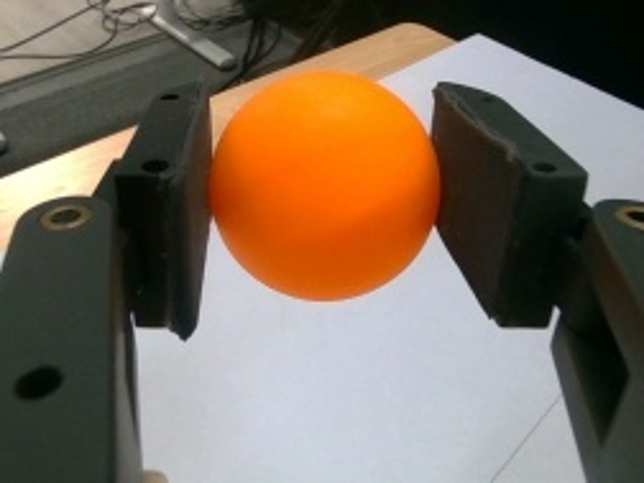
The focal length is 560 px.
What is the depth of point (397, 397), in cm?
31.3
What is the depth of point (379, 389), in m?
0.316
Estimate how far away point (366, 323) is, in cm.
34.9
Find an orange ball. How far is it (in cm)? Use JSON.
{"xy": [325, 175], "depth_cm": 9.8}
